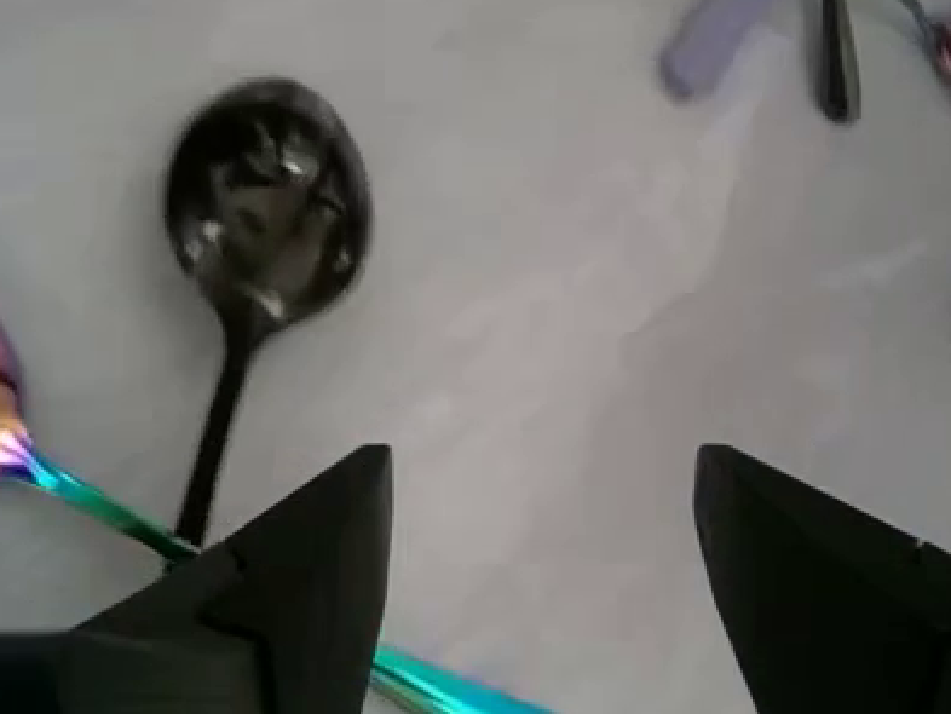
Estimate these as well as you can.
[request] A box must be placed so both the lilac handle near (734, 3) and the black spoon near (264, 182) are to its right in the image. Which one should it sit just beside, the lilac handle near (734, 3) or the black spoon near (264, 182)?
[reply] The black spoon
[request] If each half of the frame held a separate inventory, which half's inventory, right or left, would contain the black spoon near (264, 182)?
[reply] Left
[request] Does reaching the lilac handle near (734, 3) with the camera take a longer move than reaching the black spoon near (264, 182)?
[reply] Yes
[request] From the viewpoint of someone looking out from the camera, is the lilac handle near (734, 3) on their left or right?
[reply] Right
